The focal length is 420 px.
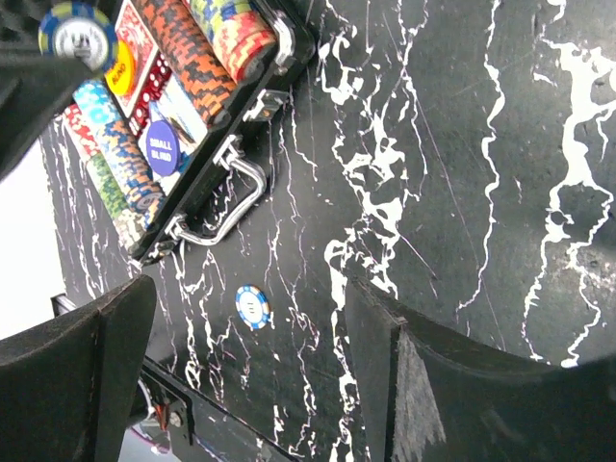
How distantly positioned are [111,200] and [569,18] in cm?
38.5

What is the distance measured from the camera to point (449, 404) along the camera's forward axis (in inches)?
2.58

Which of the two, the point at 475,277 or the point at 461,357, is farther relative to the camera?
the point at 475,277

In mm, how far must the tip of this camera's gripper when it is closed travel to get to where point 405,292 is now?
151

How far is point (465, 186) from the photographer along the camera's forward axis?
23.5 centimetres

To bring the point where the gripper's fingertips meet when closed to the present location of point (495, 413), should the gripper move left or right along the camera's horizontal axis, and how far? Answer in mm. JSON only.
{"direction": "right", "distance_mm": 45}

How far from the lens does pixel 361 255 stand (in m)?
0.287

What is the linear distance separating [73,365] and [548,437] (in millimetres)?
83

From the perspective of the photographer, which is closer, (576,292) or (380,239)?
(576,292)

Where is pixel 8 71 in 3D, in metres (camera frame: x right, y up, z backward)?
(-0.144, 0.077, -0.187)

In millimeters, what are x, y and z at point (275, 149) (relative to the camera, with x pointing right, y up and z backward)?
(-25, 61, -316)

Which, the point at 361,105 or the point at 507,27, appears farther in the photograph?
the point at 361,105

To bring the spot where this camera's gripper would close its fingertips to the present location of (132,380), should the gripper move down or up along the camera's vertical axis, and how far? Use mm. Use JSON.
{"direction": "down", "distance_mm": 26}

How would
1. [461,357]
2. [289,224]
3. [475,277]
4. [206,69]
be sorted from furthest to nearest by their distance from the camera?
1. [289,224]
2. [206,69]
3. [475,277]
4. [461,357]

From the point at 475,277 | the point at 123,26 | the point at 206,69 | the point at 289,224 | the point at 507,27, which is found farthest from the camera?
the point at 123,26

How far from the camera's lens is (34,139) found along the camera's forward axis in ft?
0.687

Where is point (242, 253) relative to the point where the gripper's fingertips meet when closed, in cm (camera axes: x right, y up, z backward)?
(-3.7, -0.1, -21.8)

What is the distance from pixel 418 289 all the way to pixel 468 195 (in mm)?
66

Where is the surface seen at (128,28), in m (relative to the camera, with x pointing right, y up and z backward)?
(-0.160, 0.181, -0.359)

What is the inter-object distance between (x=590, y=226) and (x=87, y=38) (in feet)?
0.870

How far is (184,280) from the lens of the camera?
435 mm

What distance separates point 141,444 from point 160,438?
7.9 centimetres

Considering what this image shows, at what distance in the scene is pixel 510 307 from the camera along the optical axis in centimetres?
23.4

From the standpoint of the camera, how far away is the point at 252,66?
259 mm

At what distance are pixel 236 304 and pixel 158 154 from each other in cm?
15.3

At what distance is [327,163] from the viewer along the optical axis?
28.9 cm

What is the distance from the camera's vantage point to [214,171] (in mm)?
331
